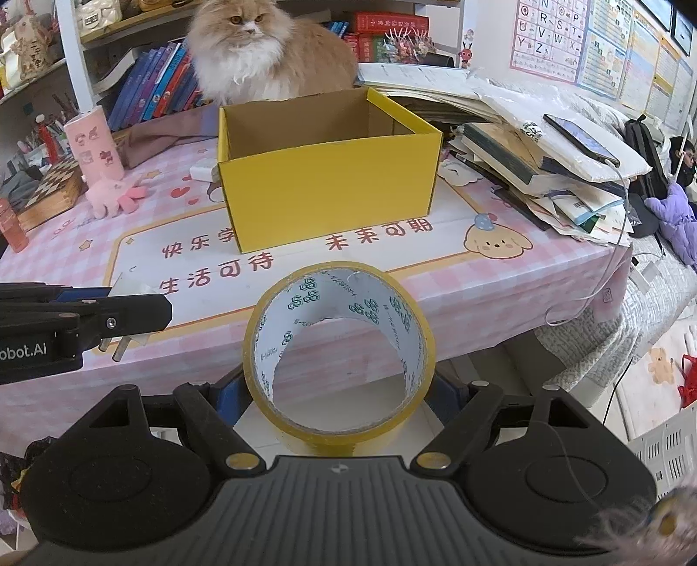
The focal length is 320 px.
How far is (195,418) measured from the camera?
0.07 m

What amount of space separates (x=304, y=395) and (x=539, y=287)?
0.33 m

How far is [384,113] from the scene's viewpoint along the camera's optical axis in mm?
429

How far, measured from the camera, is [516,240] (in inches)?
15.02

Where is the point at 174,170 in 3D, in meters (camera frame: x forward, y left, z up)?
(0.519, 0.302, 0.221)

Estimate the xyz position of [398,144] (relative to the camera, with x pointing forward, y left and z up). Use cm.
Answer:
(31.3, -6.3, 15.2)

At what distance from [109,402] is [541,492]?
0.10 m

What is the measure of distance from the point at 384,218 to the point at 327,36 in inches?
15.50

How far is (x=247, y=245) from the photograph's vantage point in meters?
0.35

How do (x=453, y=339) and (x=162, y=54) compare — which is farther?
(x=162, y=54)

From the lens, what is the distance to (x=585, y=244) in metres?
0.38

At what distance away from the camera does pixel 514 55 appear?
3.030 ft

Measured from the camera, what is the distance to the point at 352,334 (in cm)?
31.9

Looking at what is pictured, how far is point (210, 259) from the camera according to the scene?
14.13 inches

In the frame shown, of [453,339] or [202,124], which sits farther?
[202,124]

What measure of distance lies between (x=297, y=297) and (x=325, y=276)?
15 millimetres

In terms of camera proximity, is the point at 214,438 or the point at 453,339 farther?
the point at 453,339

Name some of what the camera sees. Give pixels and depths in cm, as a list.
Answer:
- yellow tape roll (339,353): 33.0 cm
- open yellow cardboard box (327,174): 31.8 cm
